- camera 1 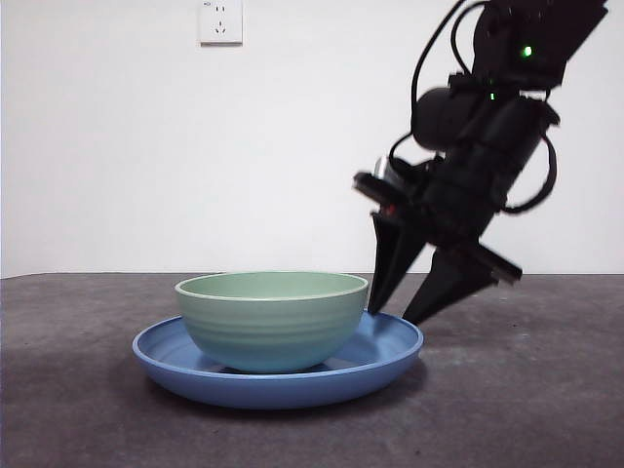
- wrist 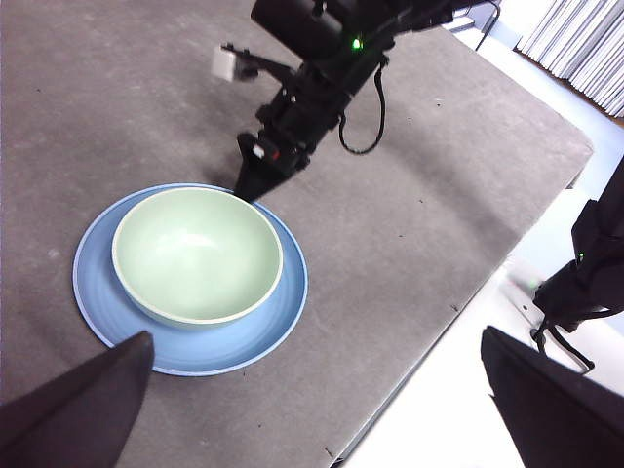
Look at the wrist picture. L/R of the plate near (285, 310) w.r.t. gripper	Left.
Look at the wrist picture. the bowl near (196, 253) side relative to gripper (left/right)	Left.
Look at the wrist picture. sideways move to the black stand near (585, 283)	Right: 28.0 cm.
